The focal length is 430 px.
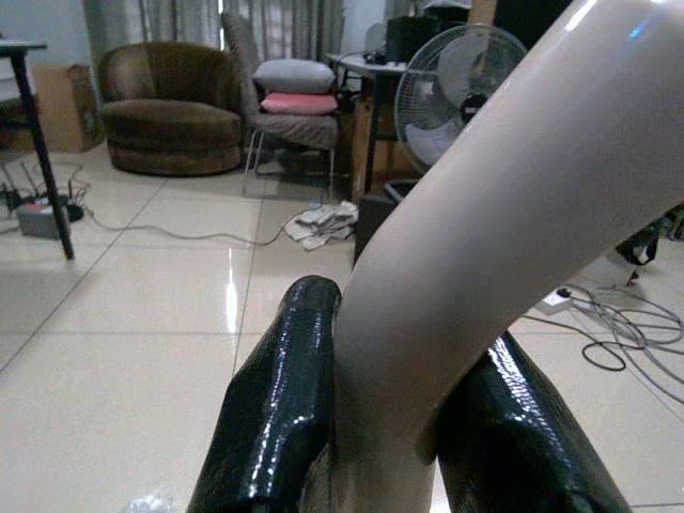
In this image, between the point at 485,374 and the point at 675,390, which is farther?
the point at 675,390

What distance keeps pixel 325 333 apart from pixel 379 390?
0.040 feet

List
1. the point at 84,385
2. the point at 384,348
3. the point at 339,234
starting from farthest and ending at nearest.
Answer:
1. the point at 339,234
2. the point at 84,385
3. the point at 384,348

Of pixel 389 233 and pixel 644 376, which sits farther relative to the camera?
pixel 644 376

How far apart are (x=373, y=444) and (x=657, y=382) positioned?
4.344ft

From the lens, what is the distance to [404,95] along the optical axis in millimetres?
1206

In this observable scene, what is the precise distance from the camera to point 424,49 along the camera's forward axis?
1162 mm

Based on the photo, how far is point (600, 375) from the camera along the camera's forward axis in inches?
43.26

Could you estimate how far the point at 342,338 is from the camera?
6.8cm

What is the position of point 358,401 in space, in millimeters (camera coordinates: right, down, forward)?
(3, 23, 68)

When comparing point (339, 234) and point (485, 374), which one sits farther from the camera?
point (339, 234)

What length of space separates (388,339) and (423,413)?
14 millimetres

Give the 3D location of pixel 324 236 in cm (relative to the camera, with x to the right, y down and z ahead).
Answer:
(-6.9, -5.9, 166.7)

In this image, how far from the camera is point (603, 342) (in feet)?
3.985

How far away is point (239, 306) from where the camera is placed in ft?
4.120

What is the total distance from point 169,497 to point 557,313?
1150mm

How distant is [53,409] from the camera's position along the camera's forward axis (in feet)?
2.967

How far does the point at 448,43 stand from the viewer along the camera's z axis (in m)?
1.159

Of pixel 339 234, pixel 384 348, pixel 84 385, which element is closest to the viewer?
pixel 384 348

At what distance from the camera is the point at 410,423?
0.067 meters

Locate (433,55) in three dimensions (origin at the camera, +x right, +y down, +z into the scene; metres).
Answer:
(0.247, -0.535, 1.169)

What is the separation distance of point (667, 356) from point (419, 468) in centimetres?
142.7
